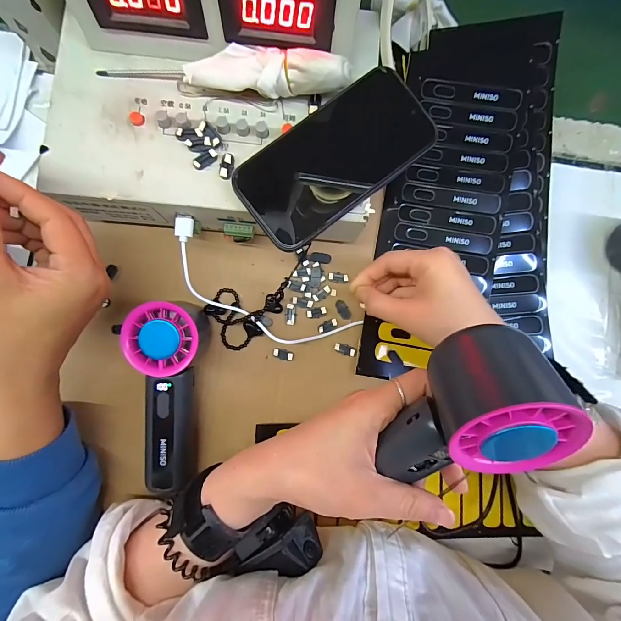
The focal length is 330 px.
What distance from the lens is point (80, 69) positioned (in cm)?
25.1

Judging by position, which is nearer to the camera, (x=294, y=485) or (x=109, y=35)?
(x=294, y=485)

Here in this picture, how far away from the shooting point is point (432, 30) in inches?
12.81

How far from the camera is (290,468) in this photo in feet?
0.607

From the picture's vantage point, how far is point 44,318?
0.194 metres

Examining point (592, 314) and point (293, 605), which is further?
point (592, 314)

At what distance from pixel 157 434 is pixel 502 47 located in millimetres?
468

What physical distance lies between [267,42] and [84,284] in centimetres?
21.6

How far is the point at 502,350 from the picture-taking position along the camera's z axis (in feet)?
0.532

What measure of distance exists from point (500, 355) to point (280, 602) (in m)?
0.181

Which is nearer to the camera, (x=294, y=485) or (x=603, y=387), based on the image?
(x=294, y=485)

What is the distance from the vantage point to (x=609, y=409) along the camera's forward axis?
23.6 cm

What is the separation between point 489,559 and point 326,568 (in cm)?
20.2

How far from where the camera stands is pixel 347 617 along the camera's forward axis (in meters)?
0.181

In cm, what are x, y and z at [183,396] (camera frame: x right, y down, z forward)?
(-10.4, 7.0, 26.8)

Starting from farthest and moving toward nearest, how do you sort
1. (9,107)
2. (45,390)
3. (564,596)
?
(9,107) → (564,596) → (45,390)

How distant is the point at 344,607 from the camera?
183 mm

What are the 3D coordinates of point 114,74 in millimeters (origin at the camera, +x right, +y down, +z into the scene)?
(-152, -183, 254)

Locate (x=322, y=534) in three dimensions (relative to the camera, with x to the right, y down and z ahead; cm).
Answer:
(0.9, 16.8, 24.6)

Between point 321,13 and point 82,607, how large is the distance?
423 millimetres

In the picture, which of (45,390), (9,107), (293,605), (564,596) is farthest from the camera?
(9,107)

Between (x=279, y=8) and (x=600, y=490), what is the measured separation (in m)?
0.382

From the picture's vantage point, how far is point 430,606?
0.669 ft
